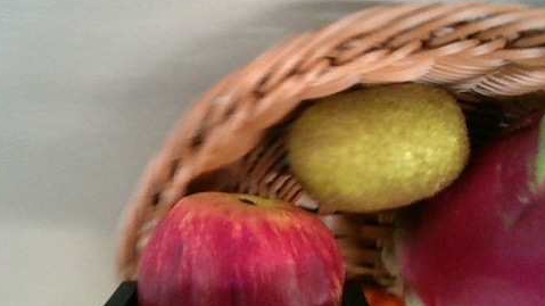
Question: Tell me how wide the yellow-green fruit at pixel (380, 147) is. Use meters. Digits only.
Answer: 0.042

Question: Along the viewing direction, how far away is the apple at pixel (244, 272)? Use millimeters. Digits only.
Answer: 129

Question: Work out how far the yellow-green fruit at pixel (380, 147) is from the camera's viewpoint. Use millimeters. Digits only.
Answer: 145

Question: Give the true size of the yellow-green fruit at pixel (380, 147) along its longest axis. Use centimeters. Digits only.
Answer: 6.1

